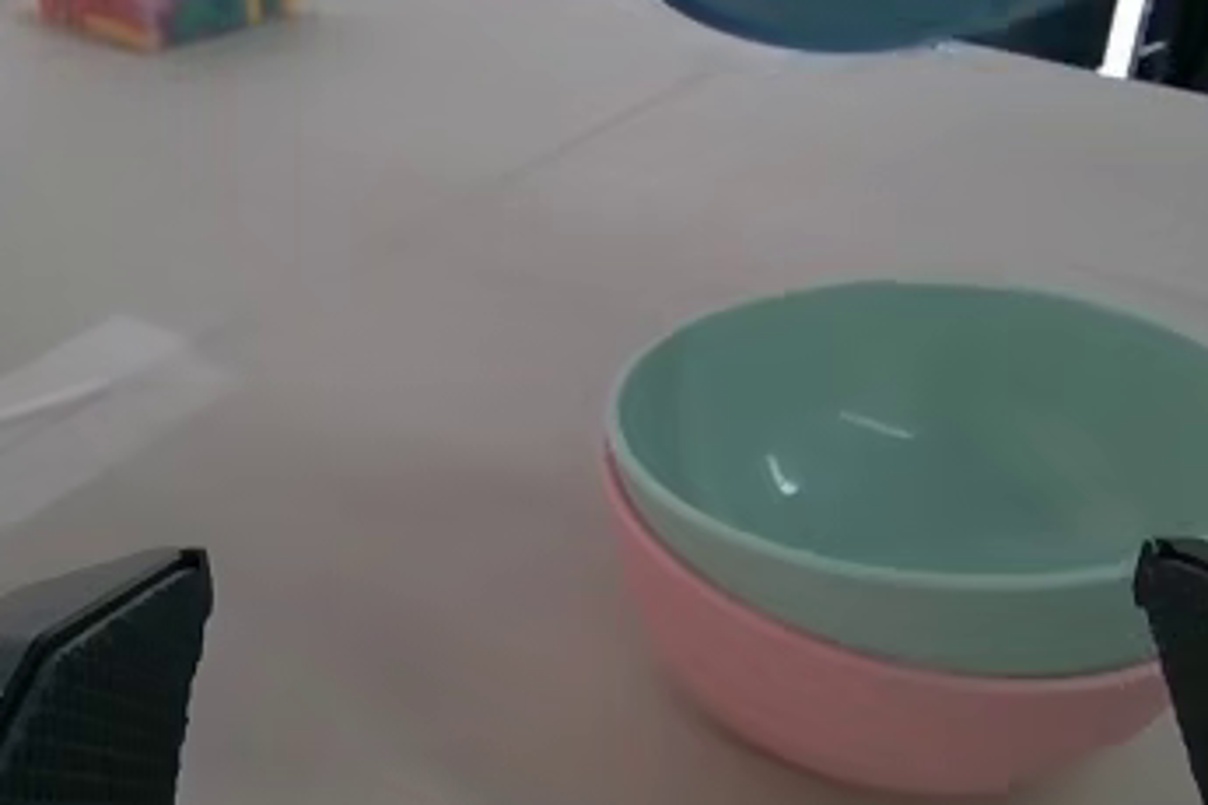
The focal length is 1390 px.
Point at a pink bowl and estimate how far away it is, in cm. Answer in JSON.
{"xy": [852, 719], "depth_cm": 24.4}
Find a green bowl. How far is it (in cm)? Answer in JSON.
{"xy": [929, 474], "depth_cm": 33.1}
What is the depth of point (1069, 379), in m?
0.31
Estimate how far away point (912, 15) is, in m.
0.24
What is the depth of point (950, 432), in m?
0.33
